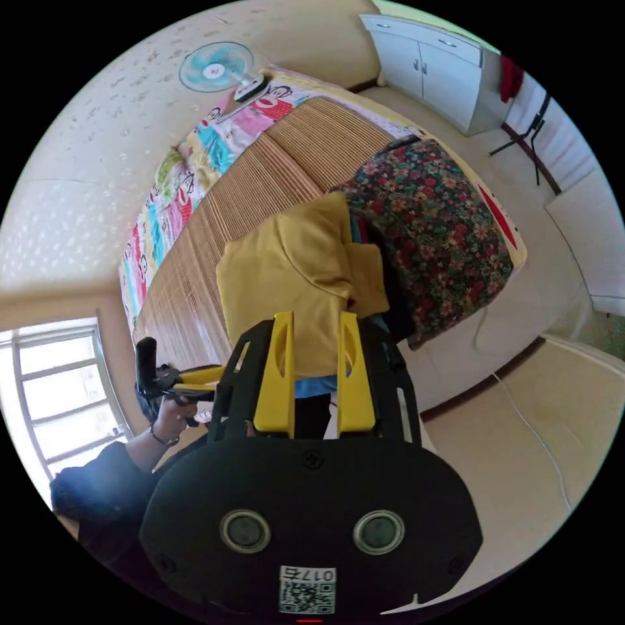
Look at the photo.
depth from camera for the bamboo mat at (261, 176)
Answer:
Around 0.456 m.
Which object has the greater depth, the spot at (166, 239) or the spot at (265, 193)?
Answer:
The spot at (166, 239).
What is the Euclidean distance between the spot at (166, 239) and the bamboo mat at (261, 176)?
Answer:
Around 0.707 m.
Please compare the spot at (207, 180) and the spot at (258, 362) and say which is nearer to the camera.
Answer:
The spot at (258, 362).
What's the as-the-crow-flies distance from the spot at (284, 471) to the spot at (265, 193)?
Answer:
Around 0.600 m.
Is the spot at (284, 471) nearer than 0.08 m to the camera or not? Reply YES or NO.
Answer:
YES.
